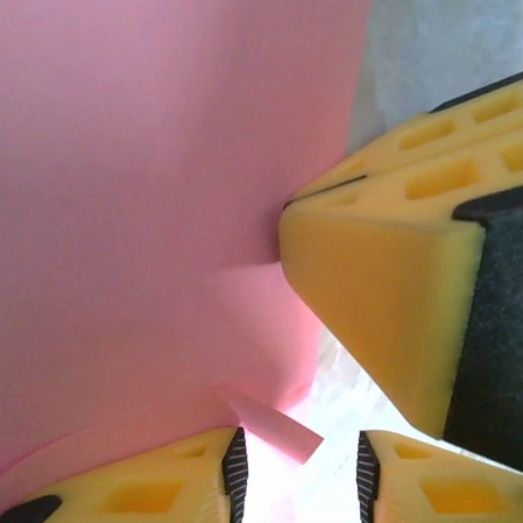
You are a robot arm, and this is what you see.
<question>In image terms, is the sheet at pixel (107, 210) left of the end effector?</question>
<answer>yes</answer>
